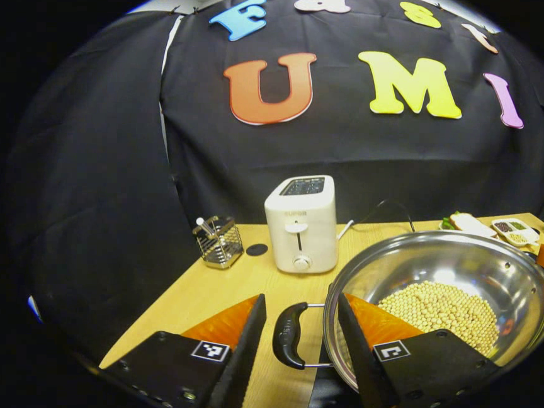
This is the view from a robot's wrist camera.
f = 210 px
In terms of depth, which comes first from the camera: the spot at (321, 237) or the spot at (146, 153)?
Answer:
the spot at (321, 237)
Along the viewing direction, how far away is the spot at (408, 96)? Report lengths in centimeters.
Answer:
around 43.5 cm
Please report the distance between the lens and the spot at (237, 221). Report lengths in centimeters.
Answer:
around 68.3 cm
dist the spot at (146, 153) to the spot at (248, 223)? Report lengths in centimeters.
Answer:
around 45.6 cm
